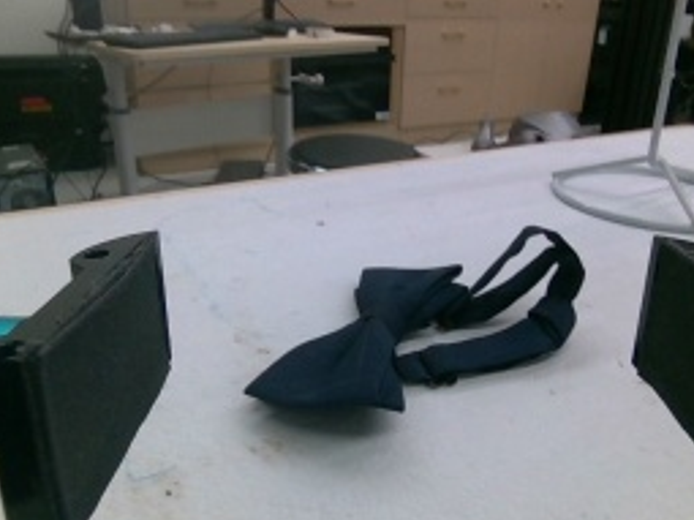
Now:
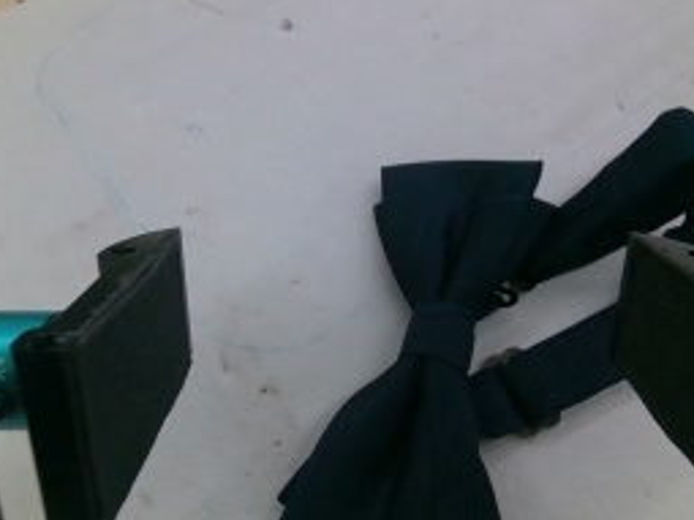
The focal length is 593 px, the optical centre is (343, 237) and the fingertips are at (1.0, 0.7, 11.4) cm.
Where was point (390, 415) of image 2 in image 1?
[343, 339]
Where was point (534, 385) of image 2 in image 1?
[440, 357]
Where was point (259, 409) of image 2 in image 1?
[254, 358]
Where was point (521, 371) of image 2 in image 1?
[433, 352]
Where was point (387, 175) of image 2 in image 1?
[365, 273]
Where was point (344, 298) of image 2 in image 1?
[325, 322]
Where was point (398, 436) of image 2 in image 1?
[344, 352]
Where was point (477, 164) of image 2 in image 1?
[422, 270]
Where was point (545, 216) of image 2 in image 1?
[459, 290]
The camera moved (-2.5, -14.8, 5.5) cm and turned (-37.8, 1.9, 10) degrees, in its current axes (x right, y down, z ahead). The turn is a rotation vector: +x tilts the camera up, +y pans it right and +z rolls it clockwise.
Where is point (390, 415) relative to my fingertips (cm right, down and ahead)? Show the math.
Match in image 1: (343, 339)
Lens distortion: small
Corrected for the turn = (343, 339) rotated by (37.8, -1.9, -10) degrees = (303, -76)
Parallax in y = -76 - 415 = -491 px
Pixels from centre = -76 - 237 = -313 px
Depth = (focal length × move down - pixels from centre × move ahead) / parallax = (593 × (-14.8) - (-313) × 5.5) / (-491) = (-8776.4 - (-1721.5)) / (-491) = -7054.9 / (-491) = 14.4 cm
Right of the camera = (x - centre x) × depth / focal length = (390 - 343) × 14.4 / 593 = 1.1 cm
Down from the camera = (y - centre y) × depth / focal length = (415 - 237) × 14.4 / 593 = 4.3 cm
From the fingertips = (right, down, depth) - fingertips = (1.1, 4.3, 14.4) - (1.0, 0.7, 11.4) = (0.1, 3.6, 3.0) cm
Is that point where the fingertips would close? no
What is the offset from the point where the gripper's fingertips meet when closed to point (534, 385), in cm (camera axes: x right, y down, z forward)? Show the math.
Match in image 1: (440, 357)
Lens distortion: small
Corrected for the turn = (440, 357) rotated by (37.8, -1.9, -10) degrees = (412, -74)
Parallax in y = -74 - 385 = -459 px
Pixels from centre = -74 - 237 = -311 px
Depth = (focal length × move down - pixels from centre × move ahead) / parallax = (593 × (-14.8) - (-311) × 5.5) / (-459) = (-8776.4 - (-1710.5)) / (-459) = -7065.9 / (-459) = 15.4 cm
Right of the camera = (x - centre x) × depth / focal length = (534 - 343) × 15.4 / 593 = 5.0 cm
Down from the camera = (y - centre y) × depth / focal length = (385 - 237) × 15.4 / 593 = 3.8 cm
From the fingertips = (right, down, depth) - fingertips = (5.0, 3.8, 15.4) - (1.0, 0.7, 11.4) = (4.0, 3.1, 4.0) cm
Is that point where the fingertips would close? no
